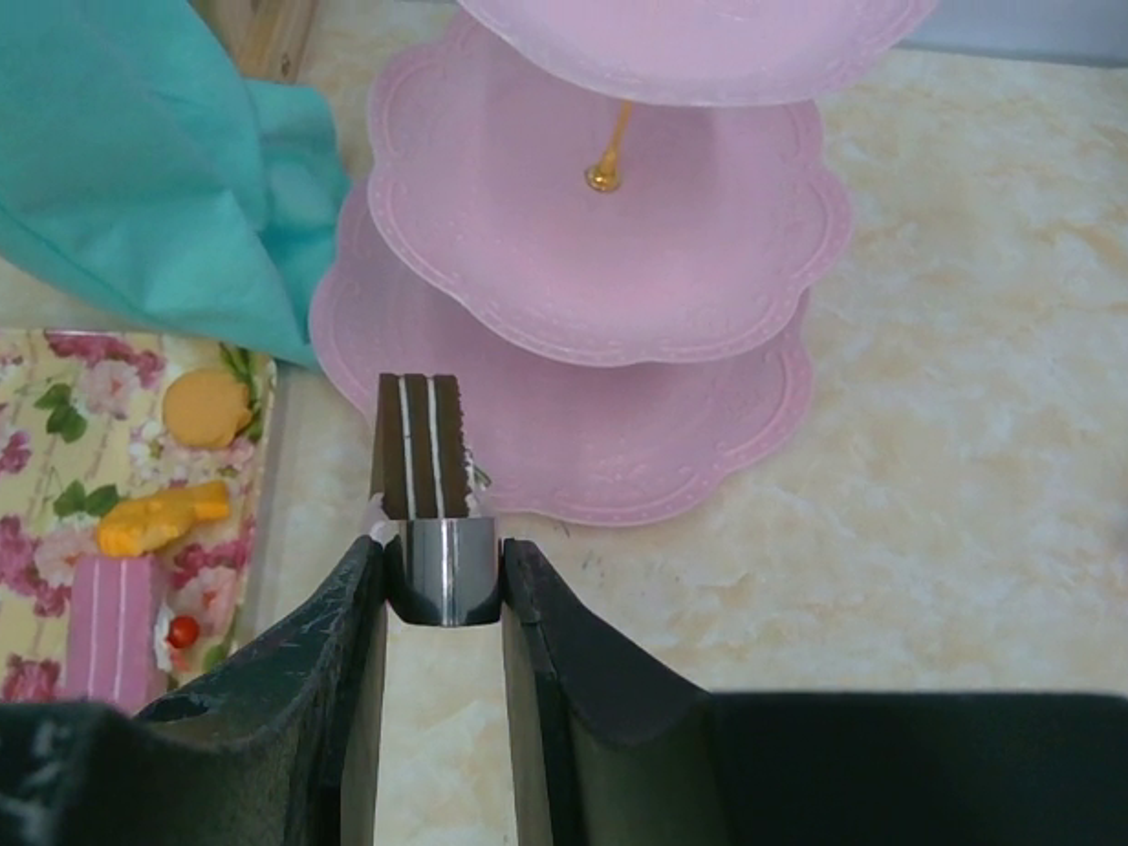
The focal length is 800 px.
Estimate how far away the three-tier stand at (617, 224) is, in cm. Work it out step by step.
Physical size ≈ 18.2 cm
Edges: (374, 149), (809, 285)
Size in the image = √((809 - 374)² + (285 - 149)²) = 456 px
Distance from the camera = focal length · physical size / size in the image = 800 · 18.2 / 456 = 31.9 cm
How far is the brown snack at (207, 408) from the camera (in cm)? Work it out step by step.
Physical size ≈ 4.0 cm
Edges: (163, 408), (248, 408)
Size in the image = 248 - 163 = 85 px
Distance from the camera = focal length · physical size / size in the image = 800 · 4.0 / 85 = 37.6 cm
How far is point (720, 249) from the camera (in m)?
0.325
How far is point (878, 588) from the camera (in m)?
0.369
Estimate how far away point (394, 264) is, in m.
0.433
